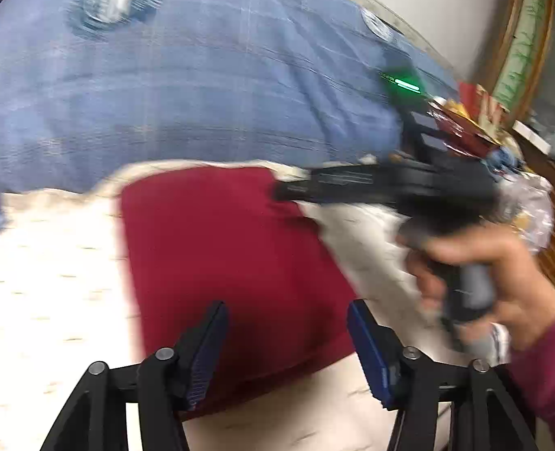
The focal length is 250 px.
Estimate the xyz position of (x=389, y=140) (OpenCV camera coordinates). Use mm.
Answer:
(302, -236, 611)

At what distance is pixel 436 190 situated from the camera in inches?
5.04

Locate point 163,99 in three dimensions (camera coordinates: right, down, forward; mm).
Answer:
(-174, -193, 320)

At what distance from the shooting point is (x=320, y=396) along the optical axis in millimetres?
182

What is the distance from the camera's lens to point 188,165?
0.375 m

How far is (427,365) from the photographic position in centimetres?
6.4

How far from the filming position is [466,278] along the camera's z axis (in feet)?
0.443

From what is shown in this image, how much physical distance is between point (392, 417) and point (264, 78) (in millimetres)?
511

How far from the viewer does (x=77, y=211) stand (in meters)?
0.276

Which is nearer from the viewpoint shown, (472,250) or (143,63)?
(472,250)

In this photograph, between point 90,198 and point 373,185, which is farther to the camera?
point 90,198

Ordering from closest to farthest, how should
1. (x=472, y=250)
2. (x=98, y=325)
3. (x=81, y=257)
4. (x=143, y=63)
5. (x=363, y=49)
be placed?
(x=472, y=250), (x=98, y=325), (x=81, y=257), (x=143, y=63), (x=363, y=49)

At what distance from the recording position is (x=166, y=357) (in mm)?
73

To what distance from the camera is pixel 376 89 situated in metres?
0.531

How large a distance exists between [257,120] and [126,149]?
0.224m

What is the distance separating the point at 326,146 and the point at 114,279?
0.448 m

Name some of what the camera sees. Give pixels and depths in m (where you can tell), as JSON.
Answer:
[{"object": "green light", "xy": [405, 84]}, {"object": "blue plaid blanket", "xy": [182, 84], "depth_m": 0.326}, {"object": "dark red garment", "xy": [223, 254]}, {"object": "cream patterned sheet", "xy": [40, 286]}]

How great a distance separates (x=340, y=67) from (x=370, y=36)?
14.0 cm
